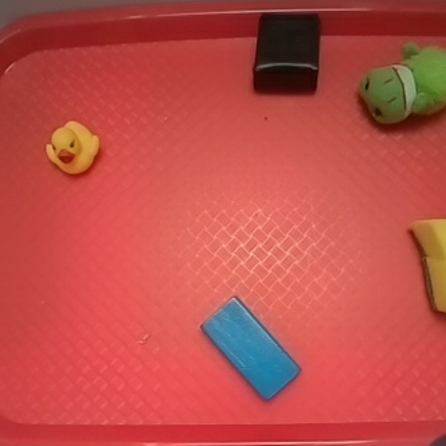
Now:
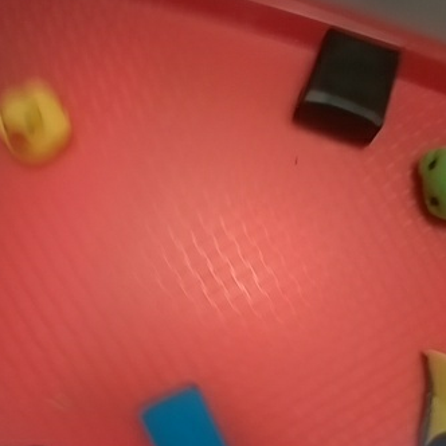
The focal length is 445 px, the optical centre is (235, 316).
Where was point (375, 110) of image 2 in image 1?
[311, 61]
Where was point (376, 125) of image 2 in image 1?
[314, 70]
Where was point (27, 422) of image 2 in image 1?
[121, 359]
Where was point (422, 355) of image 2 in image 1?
[408, 230]
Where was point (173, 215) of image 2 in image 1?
[187, 182]
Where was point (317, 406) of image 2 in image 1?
[336, 292]
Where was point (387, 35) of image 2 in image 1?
[305, 6]
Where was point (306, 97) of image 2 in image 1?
[257, 67]
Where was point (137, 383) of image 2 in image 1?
[194, 310]
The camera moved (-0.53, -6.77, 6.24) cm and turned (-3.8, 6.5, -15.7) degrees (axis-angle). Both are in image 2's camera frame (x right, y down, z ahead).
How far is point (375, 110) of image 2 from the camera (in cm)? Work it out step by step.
In image 1: (311, 61)
Lens distortion: too large to triangulate
Depth by eye ~ 21.4 cm
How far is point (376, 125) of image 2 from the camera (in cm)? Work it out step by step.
In image 1: (314, 70)
Lens distortion: too large to triangulate
Depth by eye ~ 21.6 cm
